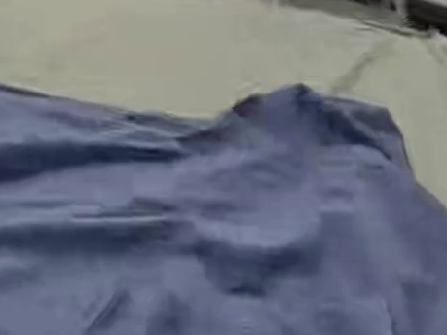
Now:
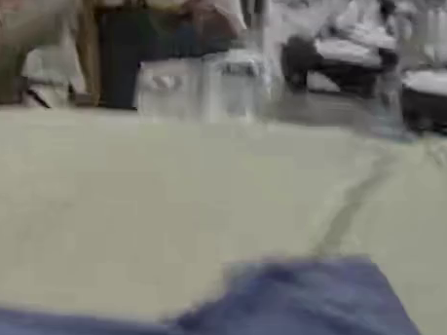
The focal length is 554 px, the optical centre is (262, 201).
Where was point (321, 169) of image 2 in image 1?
[330, 41]
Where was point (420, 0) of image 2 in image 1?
out of view
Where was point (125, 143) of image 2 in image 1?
[137, 2]
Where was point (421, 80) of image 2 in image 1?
out of view
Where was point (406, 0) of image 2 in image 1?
out of view
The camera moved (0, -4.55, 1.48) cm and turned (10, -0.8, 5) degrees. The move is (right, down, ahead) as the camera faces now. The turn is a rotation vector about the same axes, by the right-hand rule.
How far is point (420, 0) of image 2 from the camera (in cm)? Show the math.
Same point in image 1: out of view, so can't triangulate
Depth ≈ 358.4 cm
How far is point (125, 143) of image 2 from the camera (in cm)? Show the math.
Same point in image 1: (137, 2)
Lens distortion: too large to triangulate
Depth ≈ 88.1 cm
